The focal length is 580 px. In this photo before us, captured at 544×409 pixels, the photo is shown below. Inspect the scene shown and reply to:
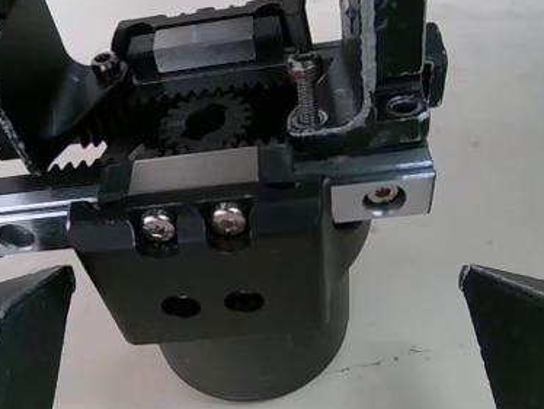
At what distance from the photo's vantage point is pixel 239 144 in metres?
0.094

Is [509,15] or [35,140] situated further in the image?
[509,15]

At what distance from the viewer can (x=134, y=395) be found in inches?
5.12

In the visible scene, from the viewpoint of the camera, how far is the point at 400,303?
0.457 ft

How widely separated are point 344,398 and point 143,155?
6.9 centimetres

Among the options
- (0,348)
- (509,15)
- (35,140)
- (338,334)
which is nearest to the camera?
(0,348)

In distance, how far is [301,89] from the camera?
8.9cm

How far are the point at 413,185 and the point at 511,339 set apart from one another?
29 millimetres

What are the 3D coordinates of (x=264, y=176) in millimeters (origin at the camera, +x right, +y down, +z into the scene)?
(-1, -4, 81)

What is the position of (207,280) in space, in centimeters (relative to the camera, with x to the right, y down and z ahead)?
(-1.0, 1.1, 8.6)

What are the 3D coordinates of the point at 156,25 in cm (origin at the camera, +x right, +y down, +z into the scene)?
(-2.2, -3.4, 10.9)

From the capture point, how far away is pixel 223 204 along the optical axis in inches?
3.12

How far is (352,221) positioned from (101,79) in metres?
0.051

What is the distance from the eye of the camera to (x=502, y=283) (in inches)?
3.61

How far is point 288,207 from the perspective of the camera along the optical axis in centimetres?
7.8

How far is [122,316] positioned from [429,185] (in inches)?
2.05

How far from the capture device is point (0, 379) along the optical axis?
6.8 cm

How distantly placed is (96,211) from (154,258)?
0.42 inches

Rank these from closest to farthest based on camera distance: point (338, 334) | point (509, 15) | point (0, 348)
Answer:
point (0, 348) → point (338, 334) → point (509, 15)

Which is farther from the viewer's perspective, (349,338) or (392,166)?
(349,338)

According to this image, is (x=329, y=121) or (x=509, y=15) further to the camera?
(x=509, y=15)

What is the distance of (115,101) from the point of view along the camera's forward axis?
102 mm

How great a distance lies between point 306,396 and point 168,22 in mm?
84
